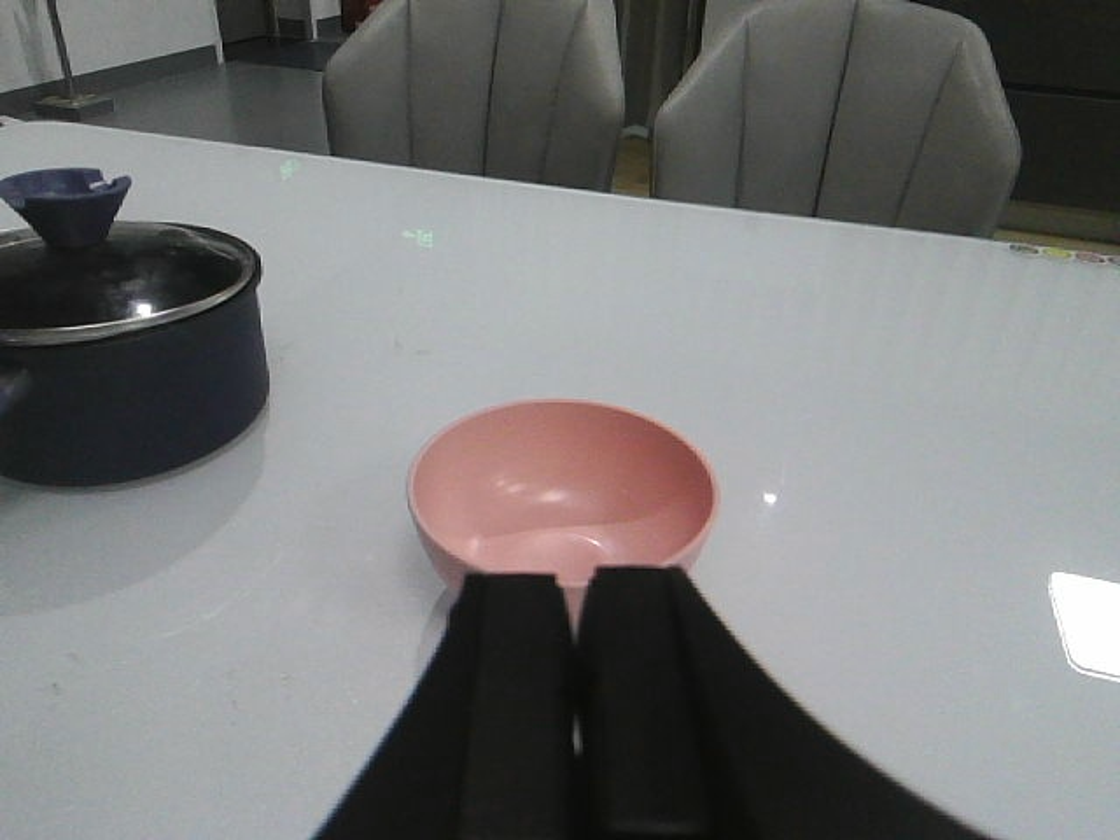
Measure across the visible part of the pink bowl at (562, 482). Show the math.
True size ≈ 13.4 cm
Edge pixels: (414, 463), (702, 545)
Size in pixels = √((702 - 414)² + (545 - 463)²) = 299 px
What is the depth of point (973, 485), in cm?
49.2
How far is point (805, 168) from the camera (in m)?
1.264
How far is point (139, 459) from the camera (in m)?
0.447
